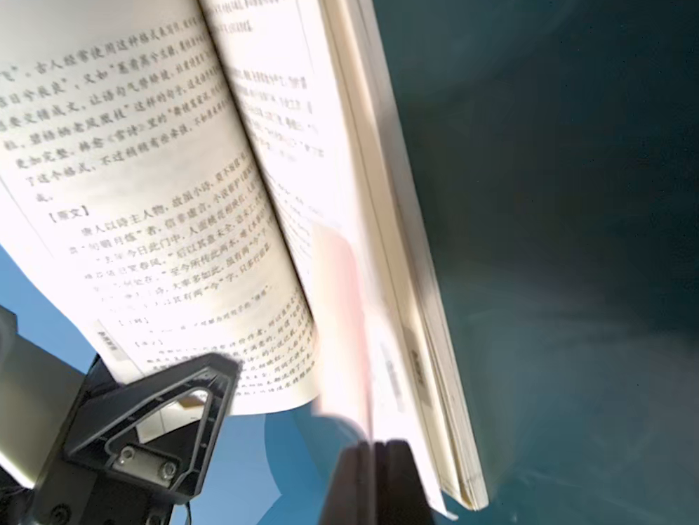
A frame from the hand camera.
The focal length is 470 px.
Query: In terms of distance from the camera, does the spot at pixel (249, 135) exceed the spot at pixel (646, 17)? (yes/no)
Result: yes
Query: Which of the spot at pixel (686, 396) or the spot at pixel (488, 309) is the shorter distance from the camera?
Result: the spot at pixel (686, 396)
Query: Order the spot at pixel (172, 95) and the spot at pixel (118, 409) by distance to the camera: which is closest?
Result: the spot at pixel (172, 95)
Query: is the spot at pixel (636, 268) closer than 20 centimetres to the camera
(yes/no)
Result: yes
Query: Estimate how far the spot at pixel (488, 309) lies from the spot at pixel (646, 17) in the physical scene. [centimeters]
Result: 7.1 centimetres
